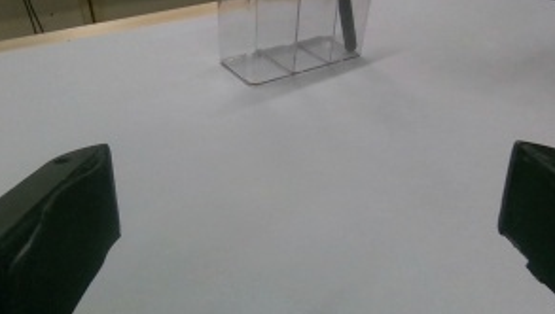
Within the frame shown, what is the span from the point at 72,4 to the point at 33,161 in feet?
4.350

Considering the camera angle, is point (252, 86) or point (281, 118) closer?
point (281, 118)

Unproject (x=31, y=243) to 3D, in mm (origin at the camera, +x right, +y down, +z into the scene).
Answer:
(-38, 13, 63)

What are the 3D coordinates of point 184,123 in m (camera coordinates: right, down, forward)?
(-0.066, -0.024, 0.290)

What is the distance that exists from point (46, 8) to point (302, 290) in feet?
4.757

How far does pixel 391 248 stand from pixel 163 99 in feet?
0.658

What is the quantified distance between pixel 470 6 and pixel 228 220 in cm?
47.6

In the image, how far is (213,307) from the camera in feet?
0.593

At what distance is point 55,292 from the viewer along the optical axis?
0.071 m

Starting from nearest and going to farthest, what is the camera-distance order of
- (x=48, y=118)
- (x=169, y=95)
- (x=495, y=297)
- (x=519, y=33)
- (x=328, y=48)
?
(x=495, y=297) < (x=48, y=118) < (x=169, y=95) < (x=328, y=48) < (x=519, y=33)

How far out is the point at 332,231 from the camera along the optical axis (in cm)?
21.8

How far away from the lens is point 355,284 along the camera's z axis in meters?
0.194

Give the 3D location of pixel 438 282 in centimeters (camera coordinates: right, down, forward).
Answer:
(7.5, 5.9, 19.7)

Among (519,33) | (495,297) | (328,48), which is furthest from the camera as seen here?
(519,33)

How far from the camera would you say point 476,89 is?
1.152 ft

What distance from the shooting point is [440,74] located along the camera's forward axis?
1.214 feet

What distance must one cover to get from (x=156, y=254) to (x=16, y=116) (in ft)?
0.567

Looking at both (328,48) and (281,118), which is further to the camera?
(328,48)

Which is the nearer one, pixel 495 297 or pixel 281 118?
pixel 495 297

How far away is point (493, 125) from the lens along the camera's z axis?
1.003 feet

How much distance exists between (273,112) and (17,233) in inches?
9.96

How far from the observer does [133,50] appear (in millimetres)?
382

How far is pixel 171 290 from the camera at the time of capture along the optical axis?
7.34 inches
